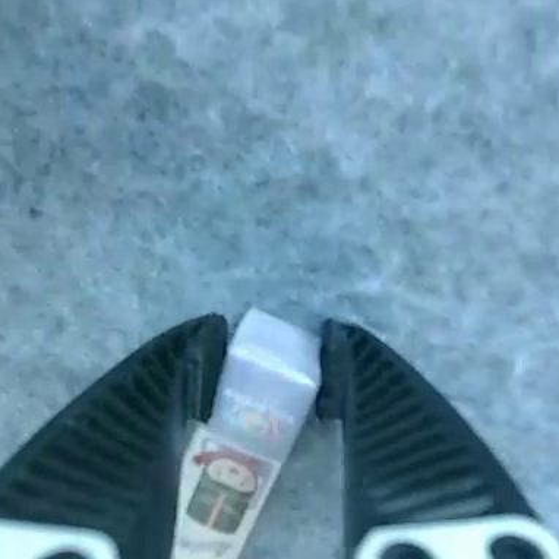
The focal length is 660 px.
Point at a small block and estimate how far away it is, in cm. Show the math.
Pixel: (248, 435)
Edges: (199, 427), (284, 463)
Size in pixels = sqrt((284 - 199)^2 + (463 - 427)^2) = 92 px
Real size ≈ 1.6 cm
Depth = focal length * real size / size in pixels = 660 * 1.6 / 92 = 11.5 cm
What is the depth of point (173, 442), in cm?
9.6
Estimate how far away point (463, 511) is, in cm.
8.2
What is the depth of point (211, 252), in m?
0.131
